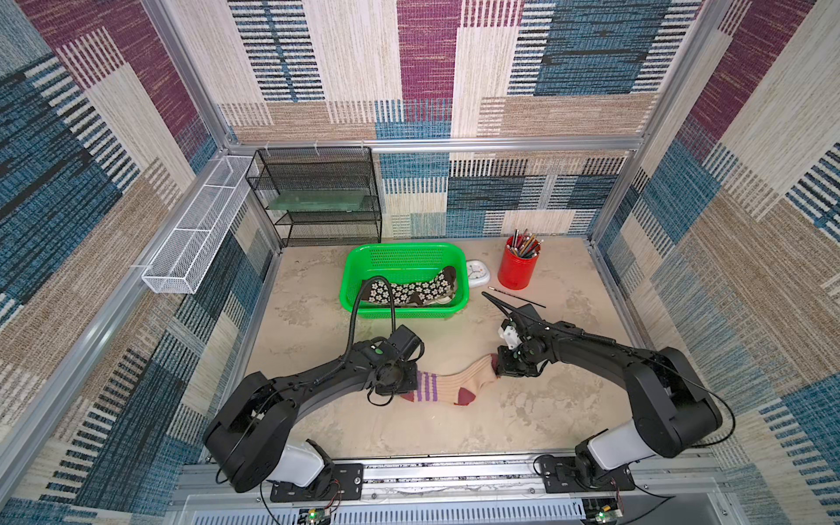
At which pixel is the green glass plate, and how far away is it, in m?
(344, 199), 1.088 m
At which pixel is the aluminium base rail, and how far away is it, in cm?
(548, 490), 73.3 cm
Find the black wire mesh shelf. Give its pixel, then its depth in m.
(316, 194), 1.085 m
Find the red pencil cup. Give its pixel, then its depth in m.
(519, 258), 0.983 m
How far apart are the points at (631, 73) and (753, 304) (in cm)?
60.4
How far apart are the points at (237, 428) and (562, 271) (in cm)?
102.3
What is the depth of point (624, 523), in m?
0.701
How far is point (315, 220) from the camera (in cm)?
116.7
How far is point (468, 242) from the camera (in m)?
1.242
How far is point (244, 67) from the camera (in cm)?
80.0
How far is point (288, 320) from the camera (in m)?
1.023
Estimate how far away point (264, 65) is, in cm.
79.8
